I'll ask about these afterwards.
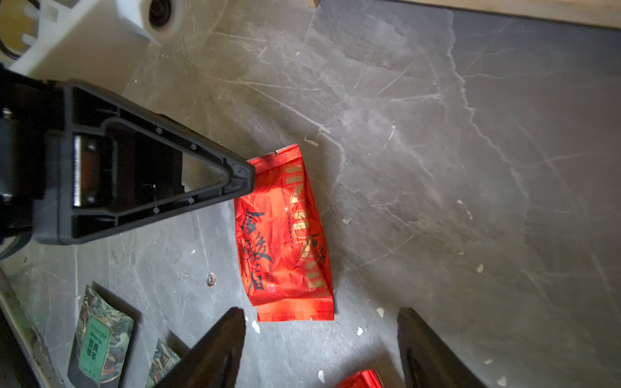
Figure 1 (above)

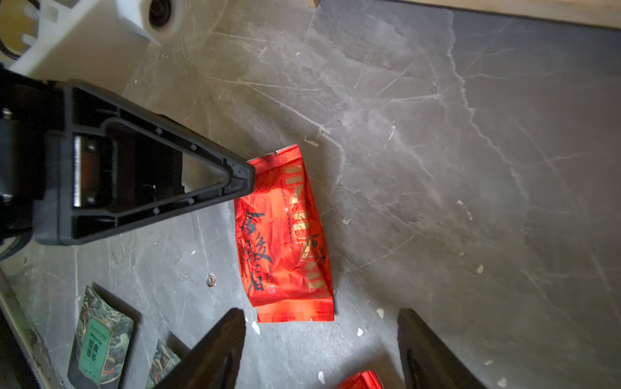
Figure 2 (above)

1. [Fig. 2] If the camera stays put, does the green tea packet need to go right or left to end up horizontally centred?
right
